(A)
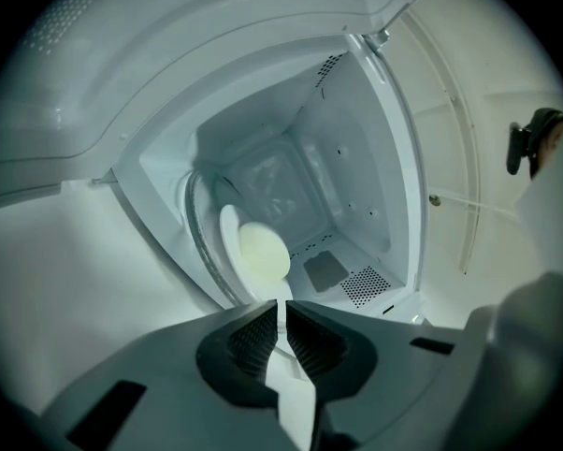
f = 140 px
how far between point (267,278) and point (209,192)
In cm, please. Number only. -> 12.2
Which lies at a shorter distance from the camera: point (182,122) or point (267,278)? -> point (182,122)
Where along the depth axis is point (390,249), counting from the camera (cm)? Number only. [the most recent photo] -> 17.2
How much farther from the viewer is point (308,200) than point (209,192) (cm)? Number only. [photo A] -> 20.2
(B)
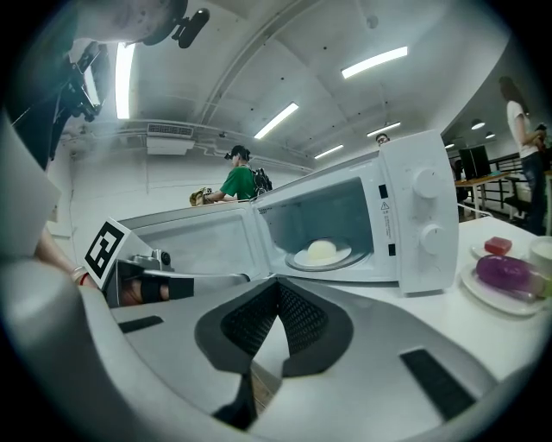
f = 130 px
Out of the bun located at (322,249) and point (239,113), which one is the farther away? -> point (239,113)
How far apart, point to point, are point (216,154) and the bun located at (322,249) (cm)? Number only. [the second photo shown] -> 366.2
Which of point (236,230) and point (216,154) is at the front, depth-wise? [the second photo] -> point (236,230)
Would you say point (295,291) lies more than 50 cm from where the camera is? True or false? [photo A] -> false
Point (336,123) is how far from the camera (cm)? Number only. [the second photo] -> 386.4
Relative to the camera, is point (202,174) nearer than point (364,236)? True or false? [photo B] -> false
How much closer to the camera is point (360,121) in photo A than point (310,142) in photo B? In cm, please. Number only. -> 488.3
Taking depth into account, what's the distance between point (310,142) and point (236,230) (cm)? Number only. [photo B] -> 581.7
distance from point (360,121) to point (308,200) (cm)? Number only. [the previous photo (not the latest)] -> 25.0
